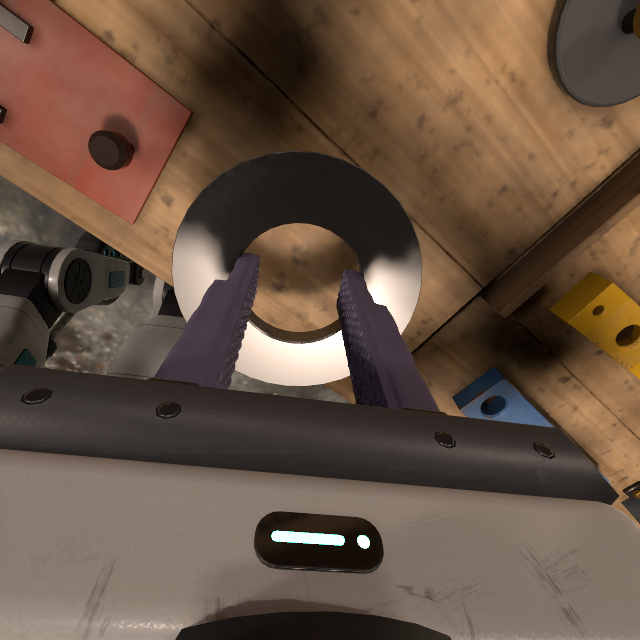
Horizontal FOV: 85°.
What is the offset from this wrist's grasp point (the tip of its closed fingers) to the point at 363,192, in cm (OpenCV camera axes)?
(3.4, -4.1, -3.2)

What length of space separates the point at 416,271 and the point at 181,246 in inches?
5.03

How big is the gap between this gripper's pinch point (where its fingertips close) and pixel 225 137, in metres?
0.120

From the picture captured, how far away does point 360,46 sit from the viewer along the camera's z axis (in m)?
0.221

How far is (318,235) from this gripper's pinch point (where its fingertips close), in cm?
8.2

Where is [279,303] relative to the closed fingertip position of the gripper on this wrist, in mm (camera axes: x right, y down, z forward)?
(-23, 9, 95)

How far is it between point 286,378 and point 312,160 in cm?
13.0

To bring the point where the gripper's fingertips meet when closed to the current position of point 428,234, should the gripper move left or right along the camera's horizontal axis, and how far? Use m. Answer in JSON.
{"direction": "right", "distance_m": 0.099}

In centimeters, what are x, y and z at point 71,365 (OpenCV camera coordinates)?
(-87.5, 16.0, 123.2)

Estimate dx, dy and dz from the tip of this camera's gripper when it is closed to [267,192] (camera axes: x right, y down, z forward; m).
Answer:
(-0.014, -0.040, -0.034)

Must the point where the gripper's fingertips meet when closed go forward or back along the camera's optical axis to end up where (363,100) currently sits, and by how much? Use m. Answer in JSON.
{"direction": "forward", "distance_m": 0.028}

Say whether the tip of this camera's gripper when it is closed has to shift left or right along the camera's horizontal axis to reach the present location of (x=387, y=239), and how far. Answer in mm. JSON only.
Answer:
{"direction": "right", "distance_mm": 48}

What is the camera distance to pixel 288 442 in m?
0.068

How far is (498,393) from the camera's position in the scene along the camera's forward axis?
0.336m

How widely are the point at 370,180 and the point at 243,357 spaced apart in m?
0.126

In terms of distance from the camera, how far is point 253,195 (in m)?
0.173

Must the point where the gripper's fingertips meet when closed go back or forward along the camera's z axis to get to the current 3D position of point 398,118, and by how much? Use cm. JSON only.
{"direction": "forward", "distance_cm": 3.4}

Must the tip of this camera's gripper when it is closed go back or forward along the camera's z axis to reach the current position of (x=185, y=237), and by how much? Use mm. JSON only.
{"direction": "back", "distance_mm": 25}

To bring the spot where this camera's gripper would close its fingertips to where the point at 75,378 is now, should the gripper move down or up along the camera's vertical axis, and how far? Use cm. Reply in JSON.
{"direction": "down", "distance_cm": 3.5}

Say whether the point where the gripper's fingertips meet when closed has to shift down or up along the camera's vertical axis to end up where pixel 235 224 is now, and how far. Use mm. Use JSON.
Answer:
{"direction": "up", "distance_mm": 26}
